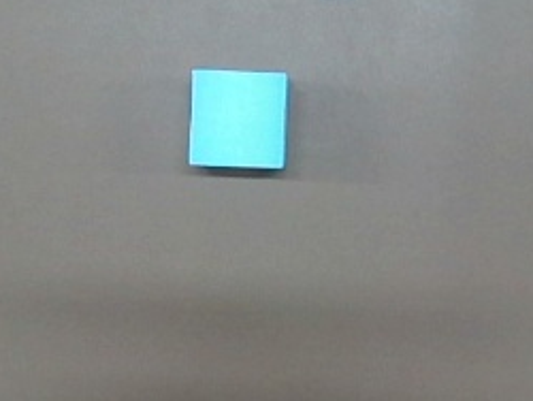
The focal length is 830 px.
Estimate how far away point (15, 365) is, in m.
0.62
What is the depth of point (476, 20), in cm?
56.9
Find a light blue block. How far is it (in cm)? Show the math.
Location: (239, 107)
Opposite edges: (236, 168), (241, 70)
Size in pixels = sqrt((241 - 236)**2 + (168 - 70)**2) = 98 px
Real size ~ 6.3 cm
Depth = focal length * real size / size in pixels = 830 * 6.3 / 98 = 53.4 cm
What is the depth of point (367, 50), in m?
0.57
